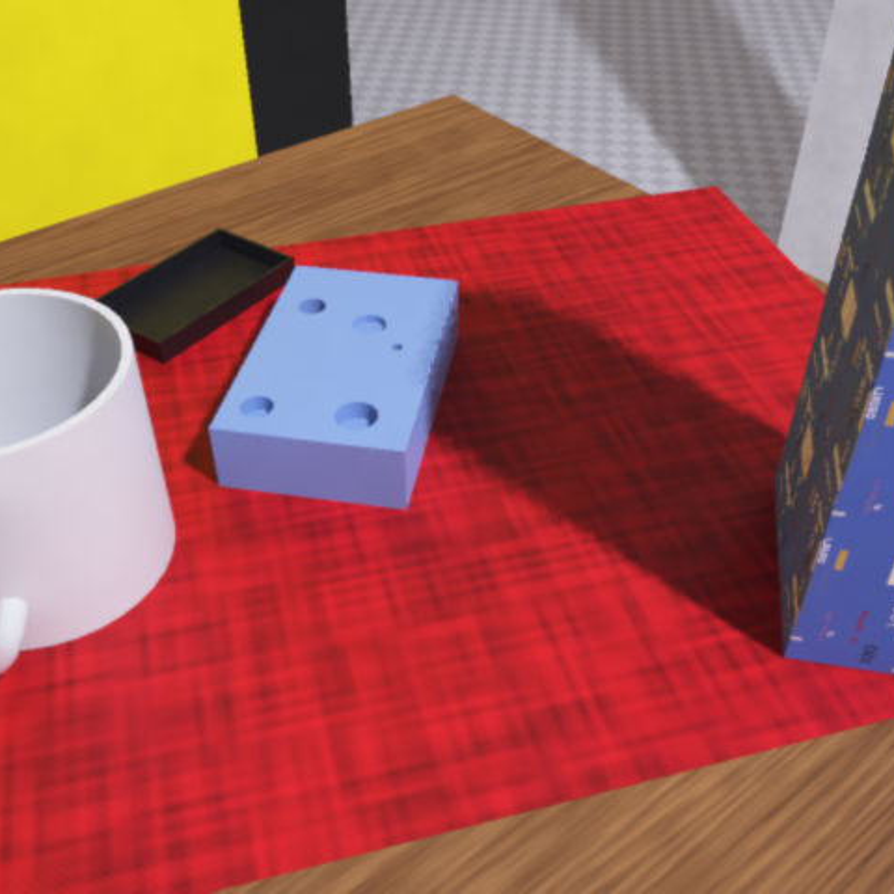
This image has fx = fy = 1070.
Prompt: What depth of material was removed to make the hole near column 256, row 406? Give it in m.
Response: approx. 0.006 meters

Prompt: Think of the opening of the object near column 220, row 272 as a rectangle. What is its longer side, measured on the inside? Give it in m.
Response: approx. 0.082 meters

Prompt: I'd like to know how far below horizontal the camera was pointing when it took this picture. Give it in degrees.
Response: approx. 41°

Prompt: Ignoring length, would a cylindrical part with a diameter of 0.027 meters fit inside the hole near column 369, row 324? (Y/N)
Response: N

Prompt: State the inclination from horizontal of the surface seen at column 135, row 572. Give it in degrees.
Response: approx. 90°

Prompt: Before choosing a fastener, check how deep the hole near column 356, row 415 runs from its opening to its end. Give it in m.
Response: approx. 0.008 meters

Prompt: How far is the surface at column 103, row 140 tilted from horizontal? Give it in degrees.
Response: approx. 90°

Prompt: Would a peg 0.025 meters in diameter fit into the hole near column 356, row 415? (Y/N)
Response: N

